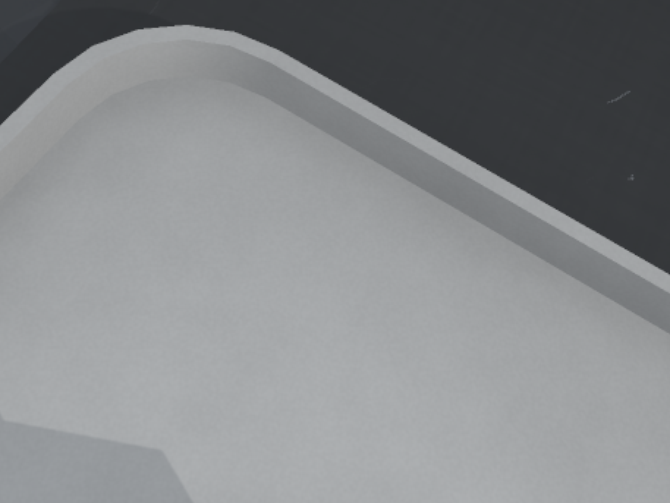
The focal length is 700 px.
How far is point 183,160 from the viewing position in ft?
0.469

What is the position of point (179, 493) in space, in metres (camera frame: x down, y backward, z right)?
(0.041, -0.114, -0.026)

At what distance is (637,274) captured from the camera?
13.5cm

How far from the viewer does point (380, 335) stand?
0.133m

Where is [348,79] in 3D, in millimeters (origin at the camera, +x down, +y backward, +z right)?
(-39, -163, 3)

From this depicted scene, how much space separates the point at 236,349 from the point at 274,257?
0.067ft

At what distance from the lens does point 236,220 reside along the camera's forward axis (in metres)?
0.139

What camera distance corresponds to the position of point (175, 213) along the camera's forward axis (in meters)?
0.137

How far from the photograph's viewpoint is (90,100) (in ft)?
0.467

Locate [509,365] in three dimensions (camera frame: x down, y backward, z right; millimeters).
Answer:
(22, -134, 33)

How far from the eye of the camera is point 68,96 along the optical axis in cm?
13.6

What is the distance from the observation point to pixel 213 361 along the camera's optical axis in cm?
12.5

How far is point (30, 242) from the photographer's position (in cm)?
13.0
